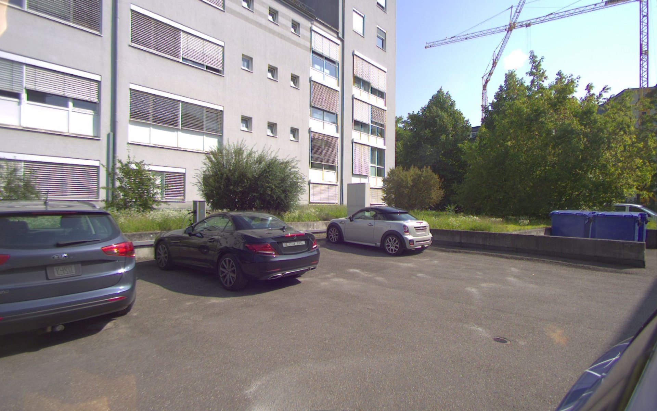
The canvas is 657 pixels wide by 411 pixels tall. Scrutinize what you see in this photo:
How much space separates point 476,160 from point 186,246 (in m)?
17.3

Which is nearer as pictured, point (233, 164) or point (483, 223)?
point (483, 223)

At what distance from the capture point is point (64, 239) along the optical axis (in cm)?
361

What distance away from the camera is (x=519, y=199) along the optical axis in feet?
56.7

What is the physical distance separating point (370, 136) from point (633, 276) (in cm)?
2016

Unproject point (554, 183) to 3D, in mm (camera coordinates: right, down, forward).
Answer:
(12705, -979, 18692)

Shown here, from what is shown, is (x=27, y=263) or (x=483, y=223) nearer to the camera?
(x=27, y=263)

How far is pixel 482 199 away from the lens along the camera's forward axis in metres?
18.7

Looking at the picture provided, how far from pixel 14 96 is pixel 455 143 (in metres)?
33.4

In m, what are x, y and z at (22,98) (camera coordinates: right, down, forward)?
(-9.92, -3.27, 11.17)

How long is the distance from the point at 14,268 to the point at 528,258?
10229 millimetres

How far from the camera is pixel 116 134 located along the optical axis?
42.9 feet

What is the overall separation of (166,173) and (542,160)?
17.8m

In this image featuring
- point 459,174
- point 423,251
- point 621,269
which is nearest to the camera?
point 621,269

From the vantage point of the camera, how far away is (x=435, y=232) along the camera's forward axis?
11785mm

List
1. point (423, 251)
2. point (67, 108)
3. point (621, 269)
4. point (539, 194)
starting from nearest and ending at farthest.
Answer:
point (621, 269) → point (423, 251) → point (67, 108) → point (539, 194)

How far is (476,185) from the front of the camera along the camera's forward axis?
1877cm

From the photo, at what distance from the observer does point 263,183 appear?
1221 cm

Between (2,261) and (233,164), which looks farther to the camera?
(233,164)

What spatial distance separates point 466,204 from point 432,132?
16877 mm

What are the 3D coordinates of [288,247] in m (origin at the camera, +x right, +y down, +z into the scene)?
(-0.64, 0.80, 6.15)

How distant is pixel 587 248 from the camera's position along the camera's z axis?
8.59 m

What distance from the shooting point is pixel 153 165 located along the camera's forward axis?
14166 millimetres
